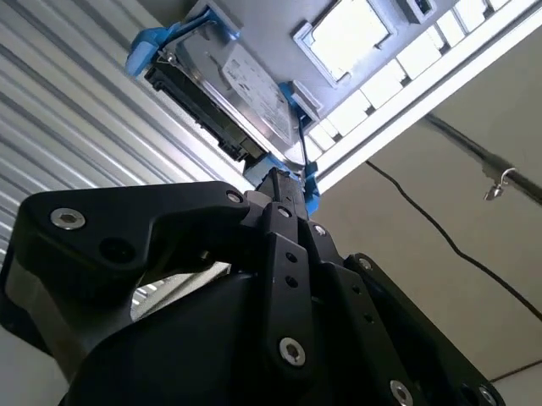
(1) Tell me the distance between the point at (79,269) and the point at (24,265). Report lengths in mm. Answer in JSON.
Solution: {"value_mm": 13}
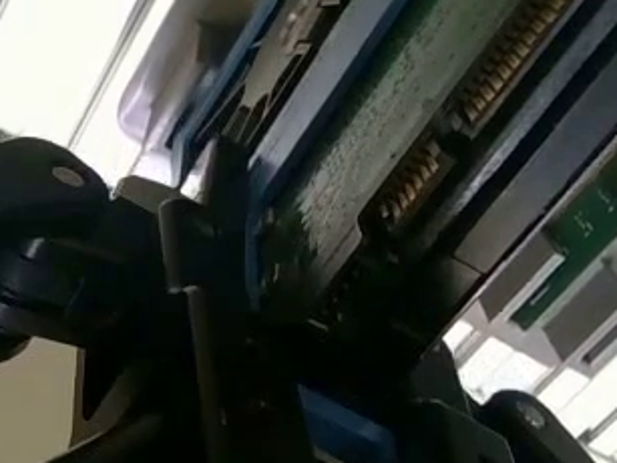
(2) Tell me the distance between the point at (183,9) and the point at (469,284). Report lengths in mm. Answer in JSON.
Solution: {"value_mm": 173}
